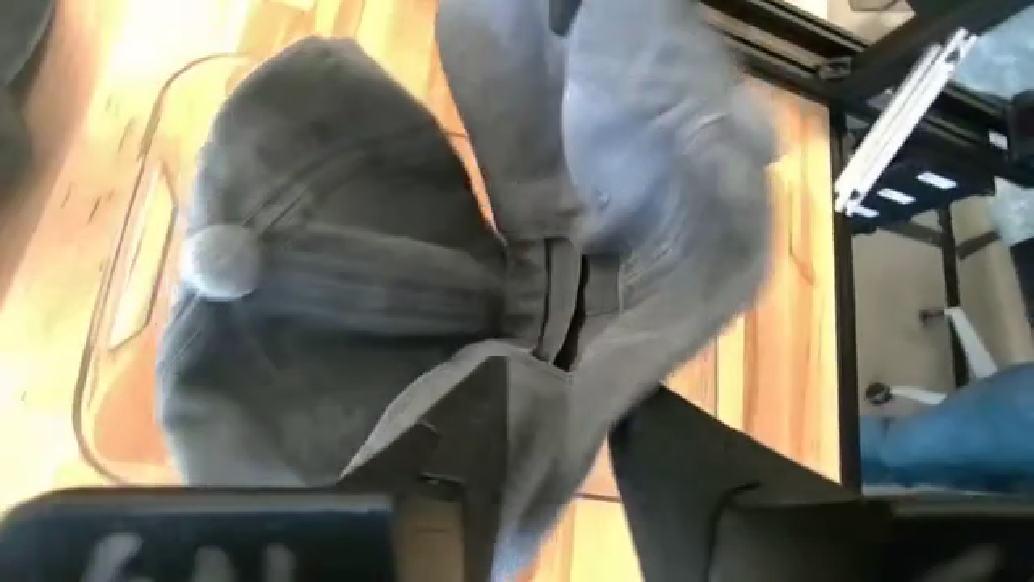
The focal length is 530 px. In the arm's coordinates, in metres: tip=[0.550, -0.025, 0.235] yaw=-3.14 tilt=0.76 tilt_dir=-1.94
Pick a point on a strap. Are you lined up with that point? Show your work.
Strap: at (556, 307)
Spot straight below the gripper: (569, 386)
Error right in the image ≈ 0.011 m (as if seen from straight overhead; perspective puts the point's pixel left of the landing spot)
Error up in the image ≈ 0.028 m
Image right, in the arm's axes = (cos(yaw), sin(yaw)) = (cos(-3.14), sin(-3.14)) = (-1.000, -0.002)
Image up, in the arm's axes = (-sin(yaw), cos(yaw)) = (0.002, -1.000)
Move = error right × image right + error up × image up = 0.011 × (-1.000, -0.002) + 0.028 × (0.002, -1.000) = (-0.011, -0.028) m
Target = tip + move = (0.550, -0.025) + (-0.011, -0.028) = (0.539, -0.053) m
Distance to move = √((-0.011)² + (-0.028)²) = 0.030 m
Lined up (within 0.02 m)? 0.030 ≥ 0.02, so no
